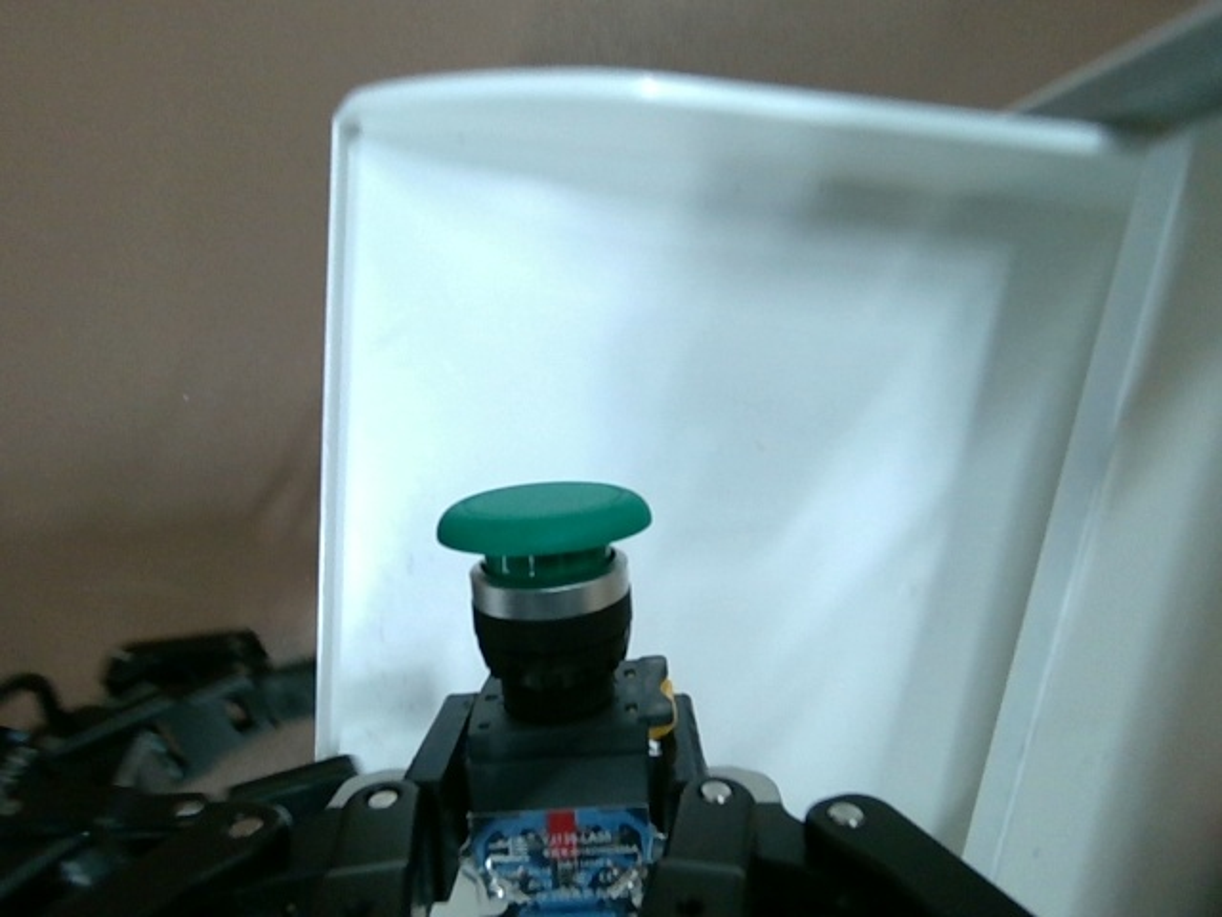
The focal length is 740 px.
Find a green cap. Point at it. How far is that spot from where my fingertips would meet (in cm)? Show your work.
Where the fingertips would meet: at (566, 730), depth ≈ 16.4 cm
Green cap: at (545, 518), depth ≈ 13.0 cm
Forward = object depth - fingertip depth = 13.0 - 16.4 = -3.4 cm
Right of the fingertips ≈ -0.1 cm
Down from the fingertips ≈ -5.0 cm
Distance = √(forward² + right² + down²) = √((-3.4)² + (-0.1)² + (-5.0)²) = 6.0 cm
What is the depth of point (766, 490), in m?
0.246
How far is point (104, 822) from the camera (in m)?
0.180
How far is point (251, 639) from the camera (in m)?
0.275
